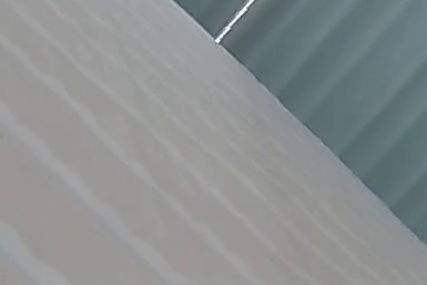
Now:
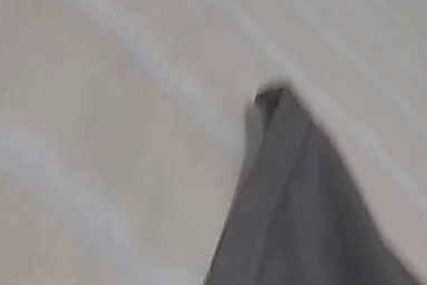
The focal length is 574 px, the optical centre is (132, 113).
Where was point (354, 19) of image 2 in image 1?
out of view
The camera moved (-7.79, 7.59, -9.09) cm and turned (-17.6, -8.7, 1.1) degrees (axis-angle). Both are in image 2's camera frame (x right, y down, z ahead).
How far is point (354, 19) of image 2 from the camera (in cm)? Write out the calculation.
Match in image 1: out of view, so can't triangulate
Depth ≈ 38.0 cm
